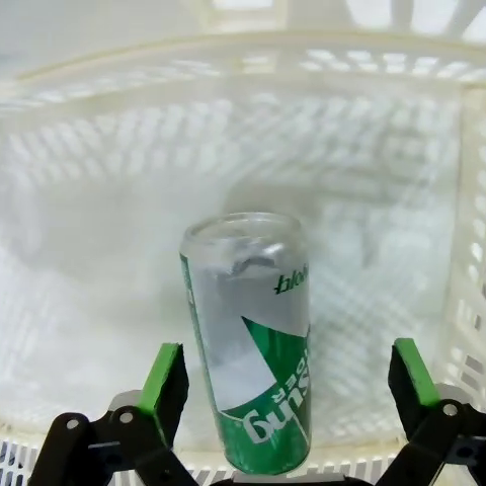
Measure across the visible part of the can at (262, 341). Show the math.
Actual size ≈ 4.6 cm
Endpoints: (200, 353), (308, 334)
Size in the image = sqrt((308 - 200)^2 + (353 - 334)^2) = 110 px
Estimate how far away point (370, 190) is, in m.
0.171
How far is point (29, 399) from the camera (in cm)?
21.2
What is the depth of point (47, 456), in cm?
6.9
